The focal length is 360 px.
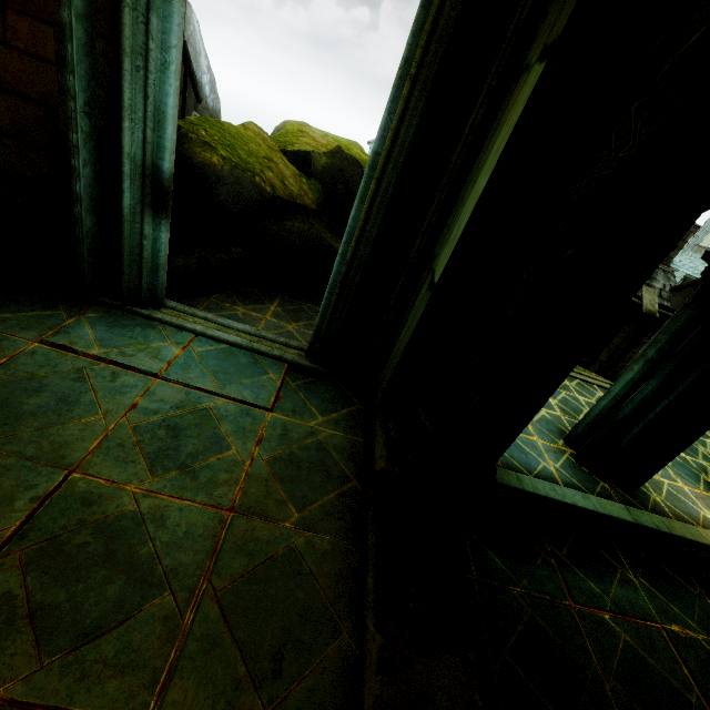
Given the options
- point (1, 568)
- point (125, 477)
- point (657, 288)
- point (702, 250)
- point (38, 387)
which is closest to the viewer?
point (1, 568)

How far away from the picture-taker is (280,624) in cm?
209

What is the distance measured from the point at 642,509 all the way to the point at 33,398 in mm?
7345

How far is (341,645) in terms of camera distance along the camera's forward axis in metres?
2.11

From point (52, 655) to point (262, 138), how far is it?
341 inches

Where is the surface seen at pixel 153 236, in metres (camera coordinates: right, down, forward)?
(-2.11, -1.24, 3.73)

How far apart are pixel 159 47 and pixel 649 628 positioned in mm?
7359

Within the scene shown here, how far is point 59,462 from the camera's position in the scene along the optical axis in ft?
8.05

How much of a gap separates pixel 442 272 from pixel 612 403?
429 cm

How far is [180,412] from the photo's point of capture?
3.15 metres

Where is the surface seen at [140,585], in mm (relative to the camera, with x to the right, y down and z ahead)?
(-1240, 1330, 2051)

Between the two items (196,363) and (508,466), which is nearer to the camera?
(196,363)

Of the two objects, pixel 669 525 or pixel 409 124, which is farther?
pixel 669 525

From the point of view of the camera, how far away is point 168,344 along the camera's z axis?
12.3 feet

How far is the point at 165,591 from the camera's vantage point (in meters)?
2.06

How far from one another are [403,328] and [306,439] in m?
1.41

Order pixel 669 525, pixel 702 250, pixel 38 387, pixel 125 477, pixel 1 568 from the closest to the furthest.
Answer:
pixel 1 568, pixel 125 477, pixel 38 387, pixel 669 525, pixel 702 250

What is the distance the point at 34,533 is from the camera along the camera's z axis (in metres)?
2.08

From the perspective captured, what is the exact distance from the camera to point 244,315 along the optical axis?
5.81 metres

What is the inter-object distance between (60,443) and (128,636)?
1.44 m

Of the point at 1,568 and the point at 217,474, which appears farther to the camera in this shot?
the point at 217,474

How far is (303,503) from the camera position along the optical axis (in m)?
2.83

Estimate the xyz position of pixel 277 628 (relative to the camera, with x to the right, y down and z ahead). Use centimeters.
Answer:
(-45, 159, 207)
